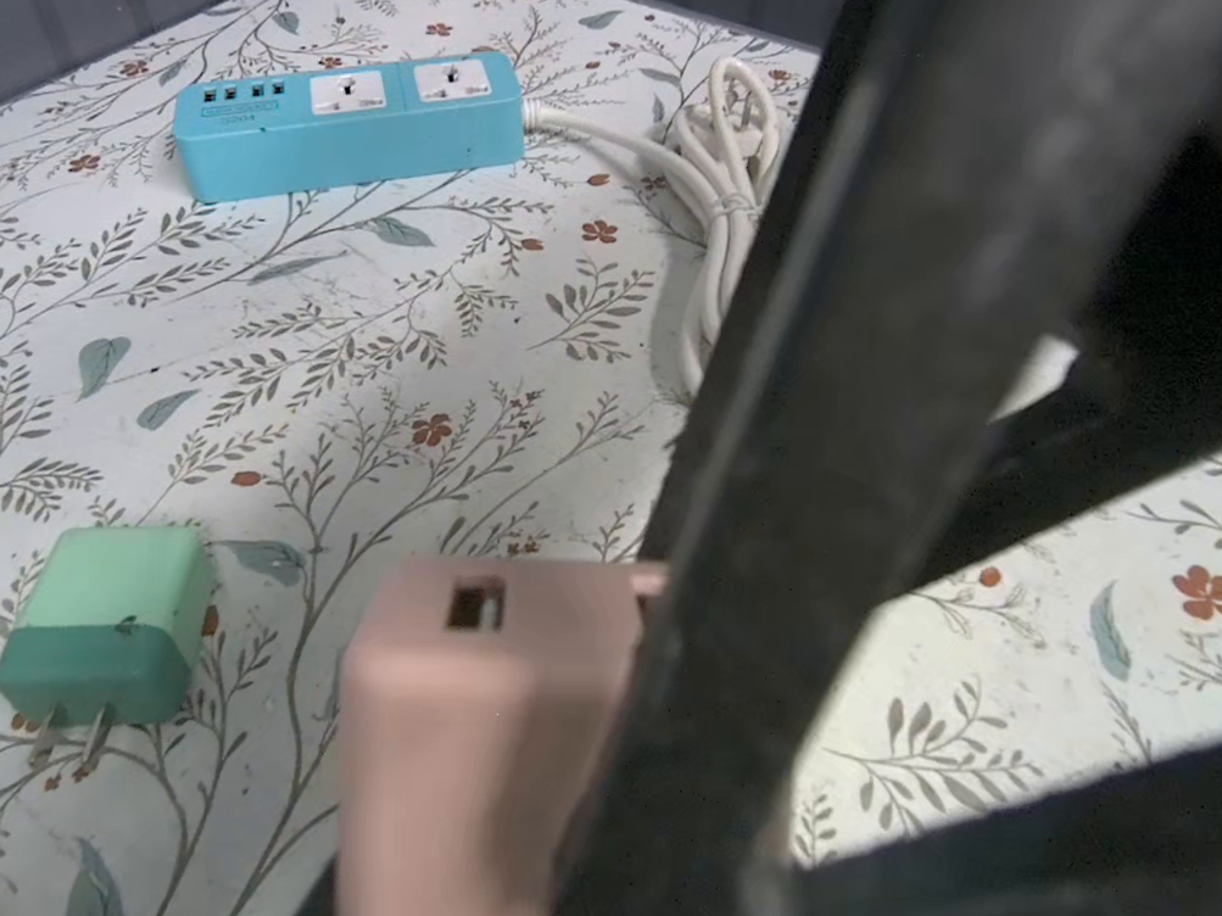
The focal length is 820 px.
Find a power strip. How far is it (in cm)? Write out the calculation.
Pixel: (380, 122)
Edge pixels: (179, 146), (522, 102)
Span in pixels = sqrt((522 - 179)**2 + (146 - 102)**2) = 346 px
Physical span ~ 15.6 cm
Distance from the camera = focal length * physical span / span in pixels = 820 * 15.6 / 346 = 37.0 cm
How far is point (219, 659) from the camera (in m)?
0.235
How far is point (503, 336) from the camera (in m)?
0.323
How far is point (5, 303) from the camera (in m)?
0.335
